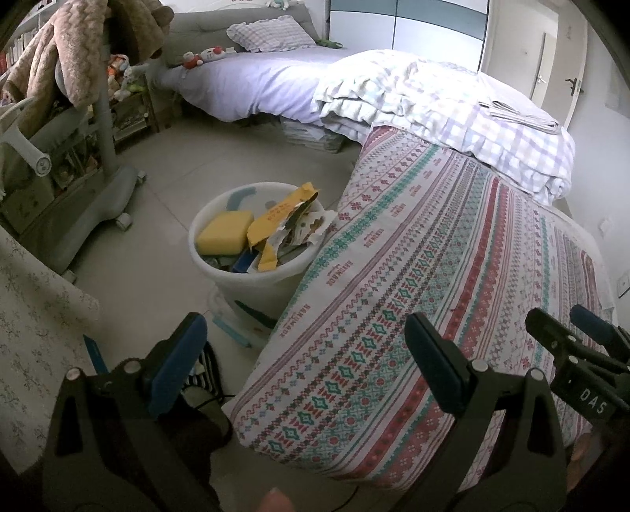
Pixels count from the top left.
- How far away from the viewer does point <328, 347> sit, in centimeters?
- 20.2 centimeters
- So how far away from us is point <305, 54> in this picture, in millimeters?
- 1048 millimeters
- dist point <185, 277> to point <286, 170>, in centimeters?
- 55.4 centimeters
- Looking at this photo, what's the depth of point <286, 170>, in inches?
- 35.9 inches
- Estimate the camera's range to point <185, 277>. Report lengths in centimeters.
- 59.7 centimeters
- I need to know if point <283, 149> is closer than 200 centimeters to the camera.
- yes
